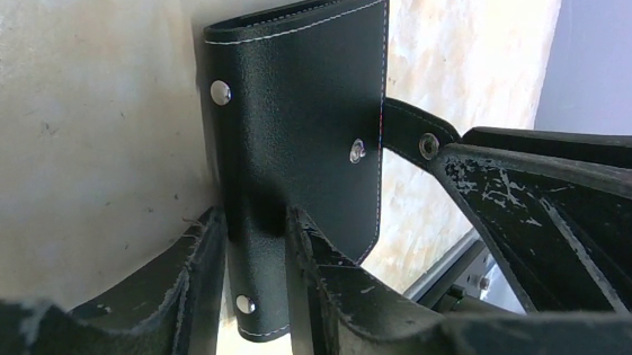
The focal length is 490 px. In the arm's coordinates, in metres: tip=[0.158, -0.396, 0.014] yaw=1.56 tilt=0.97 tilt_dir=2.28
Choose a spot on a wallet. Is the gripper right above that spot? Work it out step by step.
Wallet: pixel (293, 63)
Spot straight below the gripper: (250, 217)
Error right in the picture ≈ 0.012 m
Error up in the picture ≈ 0.046 m
Picture right, in the arm's axes = (cos(yaw), sin(yaw)) = (cos(1.56), sin(1.56)) = (0.011, 1.000)
Picture up, in the arm's axes = (-sin(yaw), cos(yaw)) = (-1.000, 0.011)
Move = error right * picture right + error up * picture up = 0.012 * (0.011, 1.000) + 0.046 * (-1.000, 0.011) = (-0.046, 0.013) m
New position = tip + move = (0.158, -0.396) + (-0.046, 0.013) = (0.112, -0.383) m
Distance to move = sqrt((-0.046)^2 + 0.013^2) = 0.048 m
Lined up (within 0.02 m)? 0.048 >= 0.02, so no
